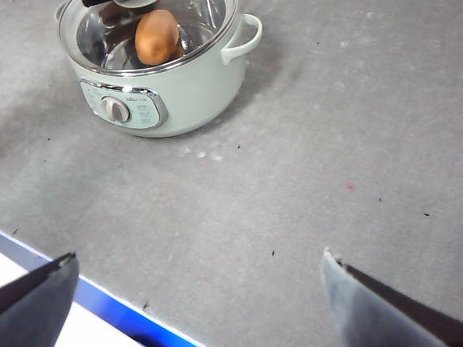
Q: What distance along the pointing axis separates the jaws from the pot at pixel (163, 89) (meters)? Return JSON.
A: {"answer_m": 0.348}
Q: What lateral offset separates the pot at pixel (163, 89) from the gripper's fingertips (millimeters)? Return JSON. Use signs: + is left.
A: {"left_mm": 51}
